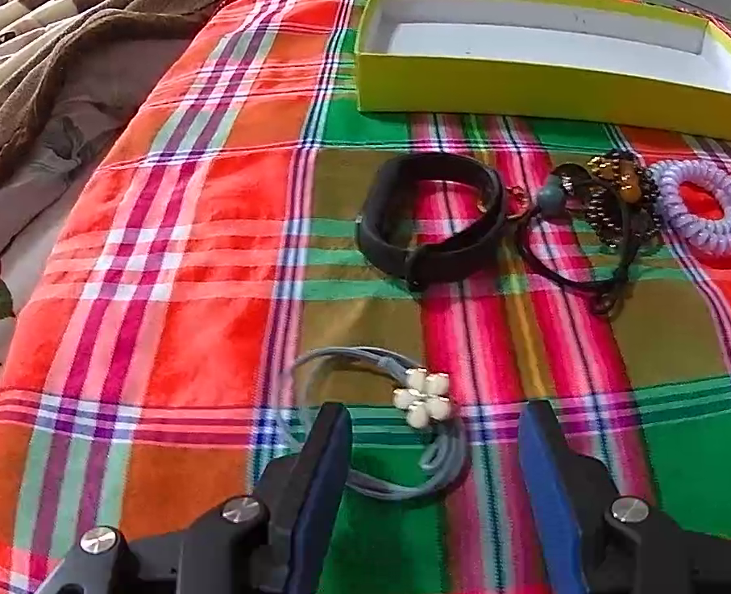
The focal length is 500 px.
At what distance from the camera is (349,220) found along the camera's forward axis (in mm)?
197

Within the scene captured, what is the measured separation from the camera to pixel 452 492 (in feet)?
0.414

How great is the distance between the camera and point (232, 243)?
0.631 feet

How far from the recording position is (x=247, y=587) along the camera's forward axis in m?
0.066

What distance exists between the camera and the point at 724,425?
12.7cm

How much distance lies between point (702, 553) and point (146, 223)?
223 millimetres

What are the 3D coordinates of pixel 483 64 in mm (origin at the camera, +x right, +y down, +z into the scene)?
(55, -114, 218)

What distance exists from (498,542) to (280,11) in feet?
1.316

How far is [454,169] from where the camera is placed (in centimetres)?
19.9

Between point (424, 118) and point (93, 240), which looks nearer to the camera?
point (93, 240)

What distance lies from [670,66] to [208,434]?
14.83 inches

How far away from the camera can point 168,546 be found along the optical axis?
7.5 centimetres

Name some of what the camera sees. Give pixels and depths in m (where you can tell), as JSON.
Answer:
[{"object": "black band", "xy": [432, 224]}, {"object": "purple coil tie", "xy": [706, 208]}, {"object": "yellow-green box", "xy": [569, 87], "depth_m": 0.223}, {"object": "brown blanket", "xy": [37, 55], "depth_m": 0.461}, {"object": "white flower", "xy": [424, 401], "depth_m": 0.137}, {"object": "dark beaded cord", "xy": [601, 224]}]

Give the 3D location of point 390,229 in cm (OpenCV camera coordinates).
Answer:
(0.9, -2.5, 18.4)

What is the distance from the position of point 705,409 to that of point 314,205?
16.7 centimetres

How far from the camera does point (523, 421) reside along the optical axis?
0.115 m

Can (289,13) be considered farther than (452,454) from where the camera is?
Yes
